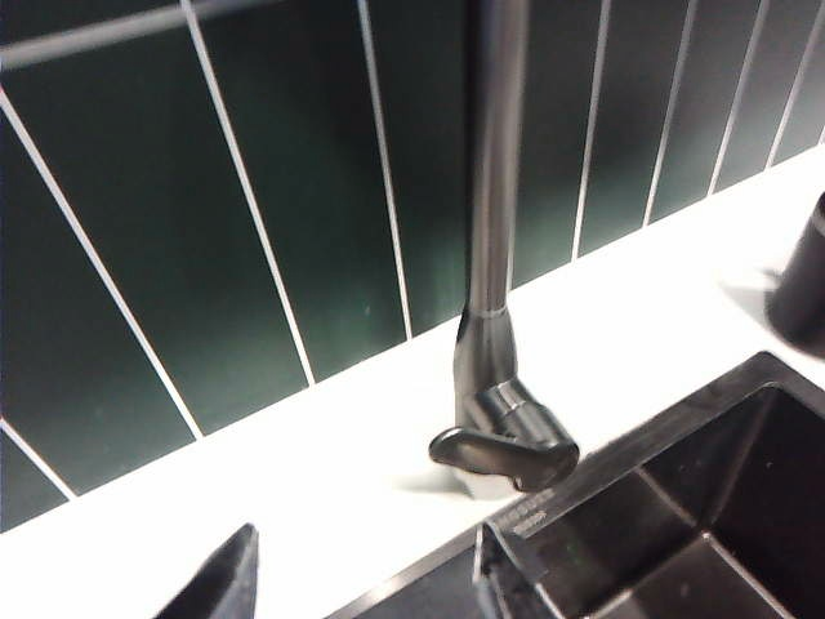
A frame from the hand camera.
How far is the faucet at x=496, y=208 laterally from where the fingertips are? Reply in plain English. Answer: My estimate is 4 cm right.
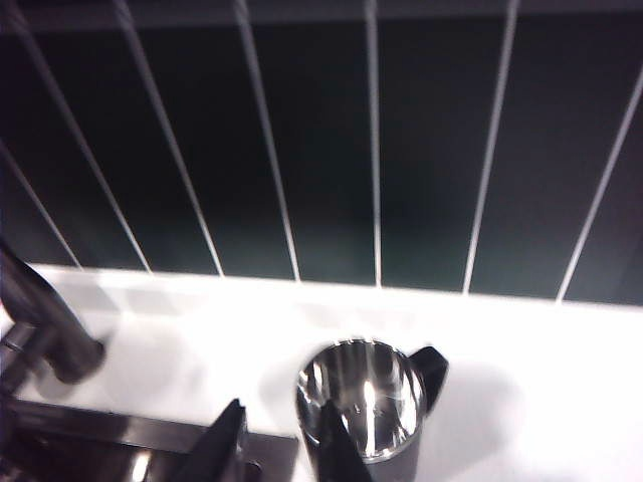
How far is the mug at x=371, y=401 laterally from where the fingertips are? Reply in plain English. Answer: My estimate is 4 cm right.
